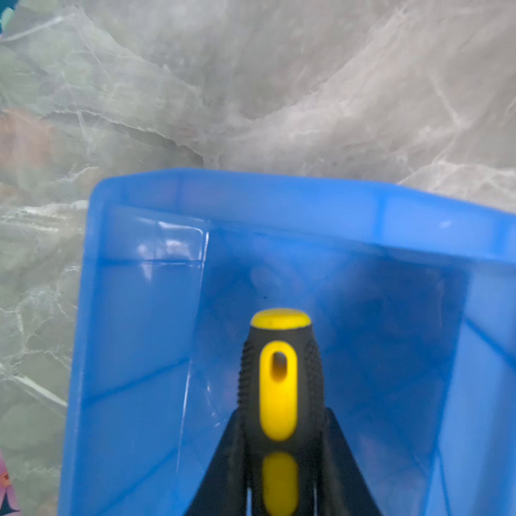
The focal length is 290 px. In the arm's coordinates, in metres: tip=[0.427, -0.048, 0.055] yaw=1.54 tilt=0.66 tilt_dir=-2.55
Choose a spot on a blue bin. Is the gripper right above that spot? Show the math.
Blue bin: at (446, 293)
Where the gripper would land: (323, 384)
Gap right in the picture ≈ 0.050 m
Gap up in the picture ≈ 0.039 m
Picture right, in the arm's axes = (cos(yaw), sin(yaw)) = (cos(1.54), sin(1.54)) = (0.031, 1.000)
Picture up, in the arm's axes = (-sin(yaw), cos(yaw)) = (-1.000, 0.031)
Move = gap right × picture right + gap up × picture up = 0.050 × (0.031, 1.000) + 0.039 × (-1.000, 0.031) = (-0.037, 0.051) m
Target = tip + move = (0.427, -0.048) + (-0.037, 0.051) = (0.390, 0.003) m
Distance to move = √((-0.037)² + 0.051²) = 0.063 m
Lined up (within 0.02 m)? 0.063 ≥ 0.02, so no
